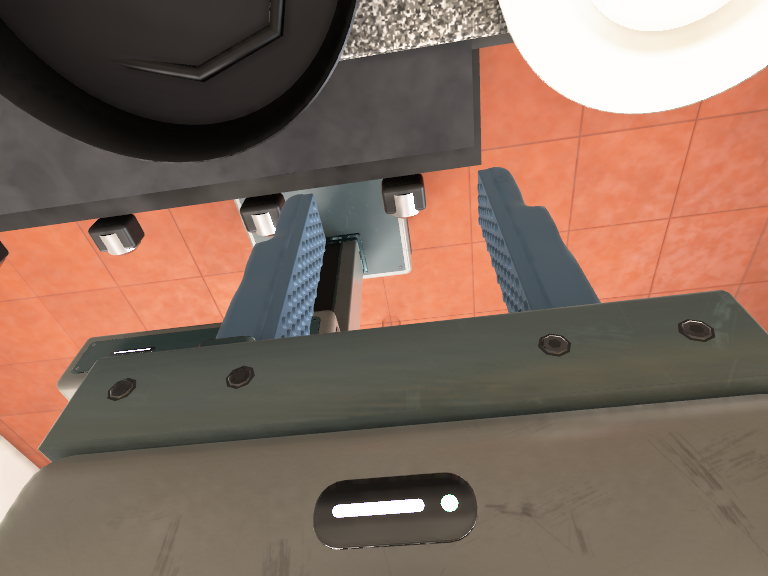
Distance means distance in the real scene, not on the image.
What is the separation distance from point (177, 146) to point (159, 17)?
88mm

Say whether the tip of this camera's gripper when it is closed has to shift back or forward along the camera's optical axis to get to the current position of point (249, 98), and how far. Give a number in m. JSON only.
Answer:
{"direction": "forward", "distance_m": 0.204}

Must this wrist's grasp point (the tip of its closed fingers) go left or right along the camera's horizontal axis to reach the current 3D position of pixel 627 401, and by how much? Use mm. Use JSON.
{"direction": "right", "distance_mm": 28}

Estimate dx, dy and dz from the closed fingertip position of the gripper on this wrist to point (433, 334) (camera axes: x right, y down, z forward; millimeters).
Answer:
(3, 36, -85)

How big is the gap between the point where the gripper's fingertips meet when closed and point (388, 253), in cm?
111.6

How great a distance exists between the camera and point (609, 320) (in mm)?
73

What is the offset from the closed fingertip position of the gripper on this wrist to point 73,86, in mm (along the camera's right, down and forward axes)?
(-243, -126, 189)

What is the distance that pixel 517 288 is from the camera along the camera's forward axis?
10.7 cm

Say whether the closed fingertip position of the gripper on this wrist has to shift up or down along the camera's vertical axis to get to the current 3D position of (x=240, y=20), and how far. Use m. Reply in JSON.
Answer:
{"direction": "up", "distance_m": 0.165}

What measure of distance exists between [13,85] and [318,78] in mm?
209

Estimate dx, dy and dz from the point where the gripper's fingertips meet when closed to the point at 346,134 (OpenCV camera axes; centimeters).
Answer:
(-3.8, -10.8, 24.7)

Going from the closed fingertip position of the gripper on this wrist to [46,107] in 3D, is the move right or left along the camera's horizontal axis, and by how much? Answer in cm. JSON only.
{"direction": "left", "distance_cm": 24.5}

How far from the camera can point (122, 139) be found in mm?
345

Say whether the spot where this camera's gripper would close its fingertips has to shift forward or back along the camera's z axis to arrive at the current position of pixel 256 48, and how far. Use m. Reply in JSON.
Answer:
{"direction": "forward", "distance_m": 0.177}

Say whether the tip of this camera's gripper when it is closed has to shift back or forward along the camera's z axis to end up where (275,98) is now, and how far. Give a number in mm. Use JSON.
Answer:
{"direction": "forward", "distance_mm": 205}

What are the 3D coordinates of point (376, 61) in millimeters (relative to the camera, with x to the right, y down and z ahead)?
(-6, -184, 371)

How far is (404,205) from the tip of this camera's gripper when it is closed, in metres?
0.310

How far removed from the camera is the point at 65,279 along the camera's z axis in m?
1.649

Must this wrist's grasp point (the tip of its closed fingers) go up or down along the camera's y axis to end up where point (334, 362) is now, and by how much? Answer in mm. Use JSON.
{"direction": "down", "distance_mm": 41}
